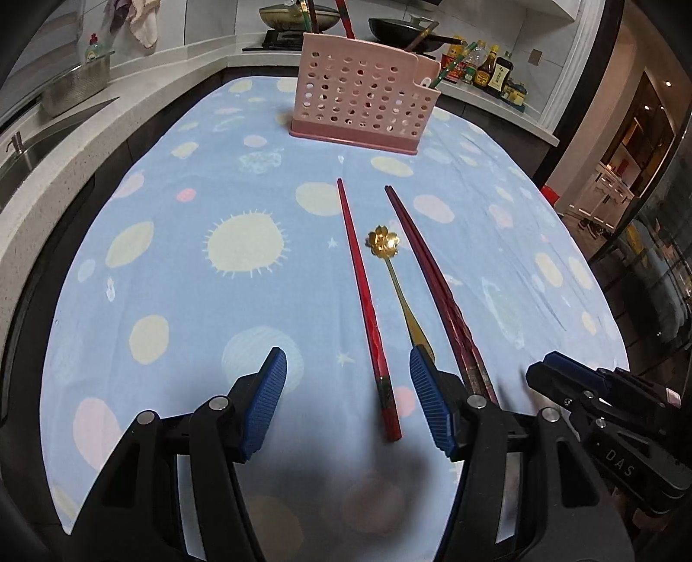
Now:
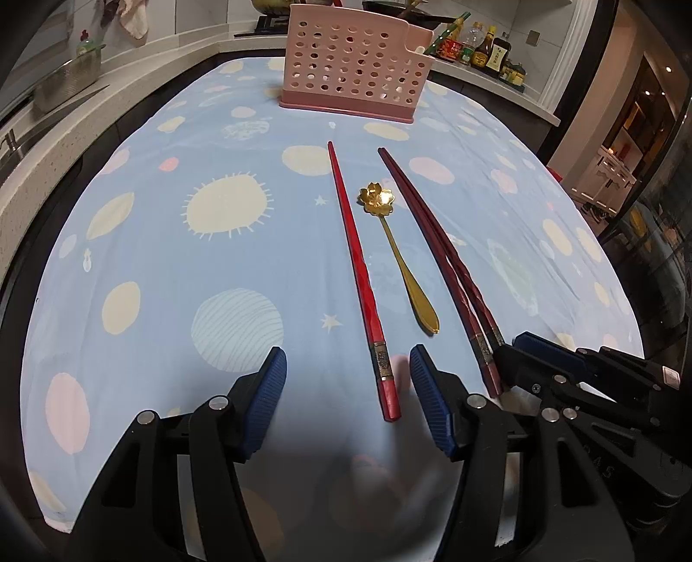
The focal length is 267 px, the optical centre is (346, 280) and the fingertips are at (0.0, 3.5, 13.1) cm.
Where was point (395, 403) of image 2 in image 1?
[397, 428]
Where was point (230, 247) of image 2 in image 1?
[252, 287]
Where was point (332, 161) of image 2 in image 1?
[342, 200]
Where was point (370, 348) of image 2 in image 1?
[377, 382]
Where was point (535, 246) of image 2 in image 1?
[526, 281]
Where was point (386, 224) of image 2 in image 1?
[391, 266]
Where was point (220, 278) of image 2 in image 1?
[245, 317]
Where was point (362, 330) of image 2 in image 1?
[370, 367]
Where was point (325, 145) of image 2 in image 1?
[335, 182]
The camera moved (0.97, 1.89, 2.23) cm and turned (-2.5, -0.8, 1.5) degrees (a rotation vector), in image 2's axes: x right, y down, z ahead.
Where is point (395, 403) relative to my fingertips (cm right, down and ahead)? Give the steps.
In image 1: (397, 428)
Lens distortion: too large to triangulate
Depth by eye ≈ 11.5 cm
Right of the camera ≈ 2.3 cm
Down from the camera ≈ 5.8 cm
From the fingertips = (right, down, depth) − fingertips = (2.3, 5.8, 11.5) − (0.0, 3.5, 13.1) = (2.3, 2.3, -1.6) cm
Between the fingers? no
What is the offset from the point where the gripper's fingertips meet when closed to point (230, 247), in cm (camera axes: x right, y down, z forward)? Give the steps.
In image 1: (252, 287)
Lens distortion: too large to triangulate
Depth by eye ≈ 15.1 cm
Right of the camera ≈ -7.1 cm
Down from the camera ≈ -2.0 cm
From the fingertips = (right, down, depth) − fingertips = (-7.1, -2.0, 15.1) − (0.0, 3.5, 13.1) = (-7.1, -5.5, 2.0) cm
Between the fingers? no
